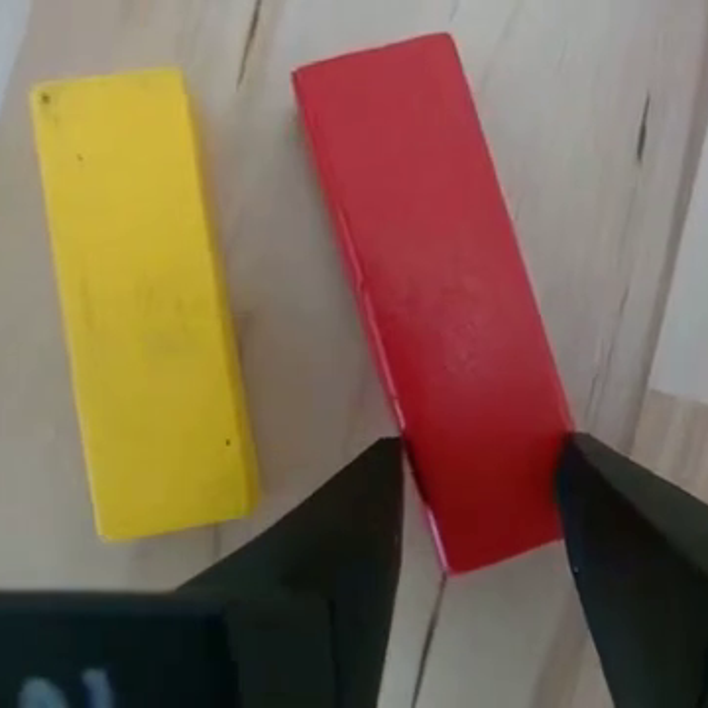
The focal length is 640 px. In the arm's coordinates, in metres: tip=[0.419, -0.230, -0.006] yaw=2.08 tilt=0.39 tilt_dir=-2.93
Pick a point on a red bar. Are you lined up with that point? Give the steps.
Red bar: at (445, 295)
Where the gripper would land: (483, 466)
Error right in the image ~ -0.009 m
Error up in the image ~ 0.028 m
Image right, in the arm's axes = (cos(yaw), sin(yaw)) = (cos(2.08), sin(2.08)) = (-0.487, 0.873)
Image up, in the arm's axes = (-sin(yaw), cos(yaw)) = (-0.873, -0.487)
Move = error right * image right + error up * image up = -0.009 * (-0.487, 0.873) + 0.028 * (-0.873, -0.487) = (-0.020, -0.021) m
Goal = tip + move = (0.419, -0.230) + (-0.020, -0.021) = (0.399, -0.251) m
Distance to move = sqrt((-0.020)**2 + (-0.021)**2) = 0.029 m
Lined up (within 0.02 m)? 0.029 >= 0.02, so no
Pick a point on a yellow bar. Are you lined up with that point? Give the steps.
Yellow bar: at (142, 295)
Where the gripper would land: (483, 466)
Error right in the image ~ -0.052 m
Error up in the image ~ 0.027 m
Image right, in the arm's axes = (cos(yaw), sin(yaw)) = (cos(2.08), sin(2.08)) = (-0.487, 0.873)
Image up, in the arm's axes = (-sin(yaw), cos(yaw)) = (-0.873, -0.487)
Move = error right * image right + error up * image up = -0.052 * (-0.487, 0.873) + 0.027 * (-0.873, -0.487) = (0.002, -0.059) m
Goal = tip + move = (0.419, -0.230) + (0.002, -0.059) = (0.421, -0.289) m
Distance to move = sqrt(0.002**2 + (-0.059)**2) = 0.059 m
Lined up (within 0.02 m)? 0.059 >= 0.02, so no
